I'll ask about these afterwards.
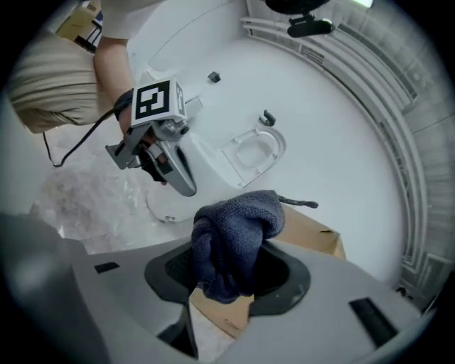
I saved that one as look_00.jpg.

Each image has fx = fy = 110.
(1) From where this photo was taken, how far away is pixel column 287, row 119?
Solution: ~99.4 cm
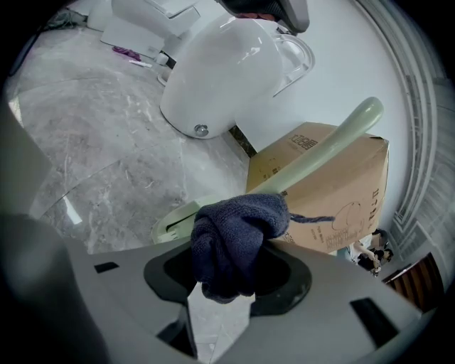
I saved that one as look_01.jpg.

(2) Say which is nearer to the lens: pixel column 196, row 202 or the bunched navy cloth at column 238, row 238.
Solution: the bunched navy cloth at column 238, row 238
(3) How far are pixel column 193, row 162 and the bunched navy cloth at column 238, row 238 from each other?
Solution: ~34.7 cm
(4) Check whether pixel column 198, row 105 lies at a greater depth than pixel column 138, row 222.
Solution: yes
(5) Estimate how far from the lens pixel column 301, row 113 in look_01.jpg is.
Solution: ~75.0 cm
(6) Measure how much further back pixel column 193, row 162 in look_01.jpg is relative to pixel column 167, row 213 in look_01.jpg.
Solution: ~15.0 cm
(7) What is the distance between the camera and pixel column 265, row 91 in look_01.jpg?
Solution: ~31.6 cm
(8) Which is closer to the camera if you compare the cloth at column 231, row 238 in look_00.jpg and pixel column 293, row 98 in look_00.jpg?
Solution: the cloth at column 231, row 238 in look_00.jpg
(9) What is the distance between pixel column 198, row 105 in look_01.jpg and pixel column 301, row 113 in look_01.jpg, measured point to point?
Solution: ~94.7 cm
